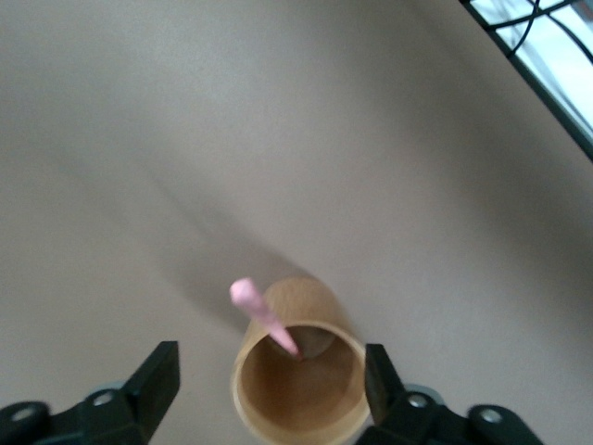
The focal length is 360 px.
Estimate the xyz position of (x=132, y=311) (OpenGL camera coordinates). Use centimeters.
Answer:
(-15.0, -8.0, -32.2)

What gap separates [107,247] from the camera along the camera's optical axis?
0.318m

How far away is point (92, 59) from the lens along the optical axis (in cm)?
30.8

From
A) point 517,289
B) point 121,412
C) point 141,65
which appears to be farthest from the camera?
point 517,289

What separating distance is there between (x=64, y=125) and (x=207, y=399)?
27.6 cm

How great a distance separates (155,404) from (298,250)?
20.8cm

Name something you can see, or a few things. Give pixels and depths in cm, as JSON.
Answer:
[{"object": "pink-tipped chopstick", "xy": [264, 318], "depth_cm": 14.6}, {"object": "tan cup", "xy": [298, 394], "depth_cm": 26.0}]

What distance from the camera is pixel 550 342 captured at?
33.7 cm

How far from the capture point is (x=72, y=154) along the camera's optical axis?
0.312 metres

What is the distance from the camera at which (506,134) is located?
0.323 metres

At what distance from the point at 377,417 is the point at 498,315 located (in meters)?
0.263

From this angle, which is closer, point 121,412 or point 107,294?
point 121,412

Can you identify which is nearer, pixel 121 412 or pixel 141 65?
pixel 121 412

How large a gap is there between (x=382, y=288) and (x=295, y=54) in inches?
8.80

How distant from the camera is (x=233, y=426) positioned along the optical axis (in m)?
0.332

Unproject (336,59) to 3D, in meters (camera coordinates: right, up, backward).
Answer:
(0.033, 0.145, -0.315)

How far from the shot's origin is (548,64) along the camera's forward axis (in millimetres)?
319

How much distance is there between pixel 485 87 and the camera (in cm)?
32.0
